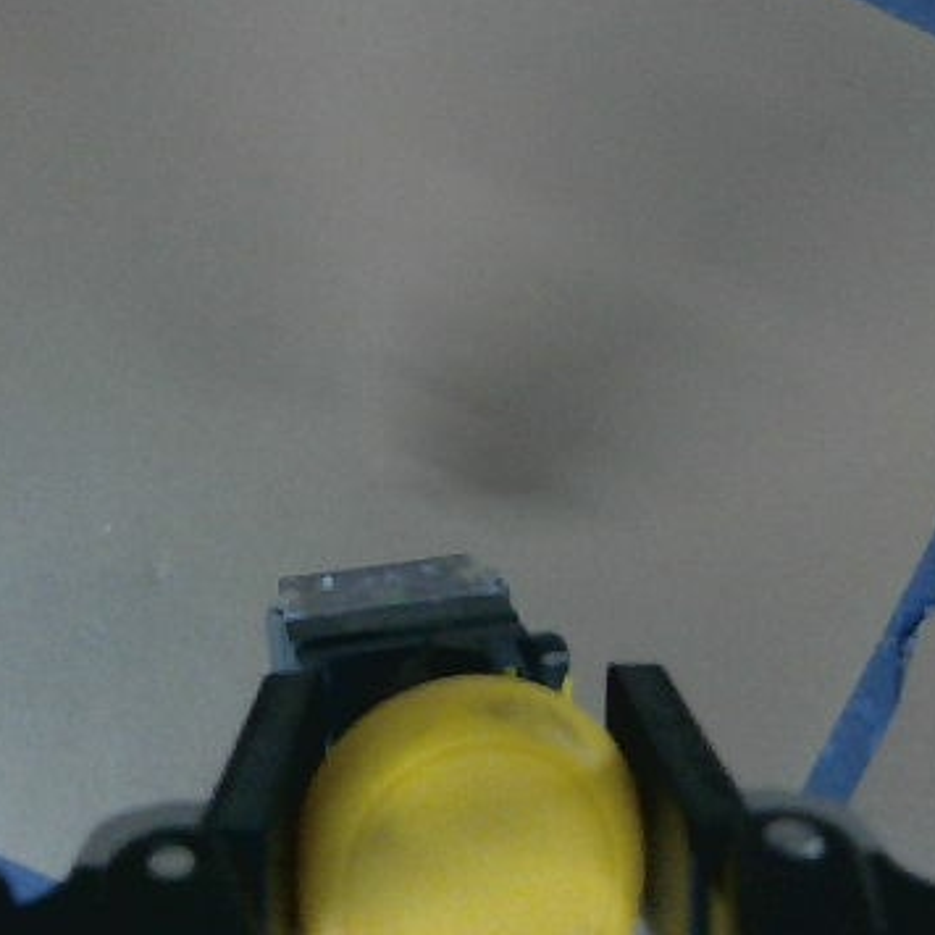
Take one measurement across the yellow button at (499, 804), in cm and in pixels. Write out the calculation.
Physical span ≈ 3.7 cm
Opposite edges: (305, 804), (634, 804)
Span in pixels = 634 - 305 = 329 px
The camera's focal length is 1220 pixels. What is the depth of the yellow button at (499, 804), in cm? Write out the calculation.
Depth = focal length · physical span / span in pixels = 1220 · 3.7 / 329 = 13.7 cm
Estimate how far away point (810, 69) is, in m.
0.240
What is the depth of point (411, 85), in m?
0.240
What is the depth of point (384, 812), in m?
0.133
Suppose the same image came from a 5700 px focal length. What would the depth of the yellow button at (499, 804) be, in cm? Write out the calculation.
Depth = focal length · physical span / span in pixels = 5700 · 3.7 / 329 = 64.1 cm
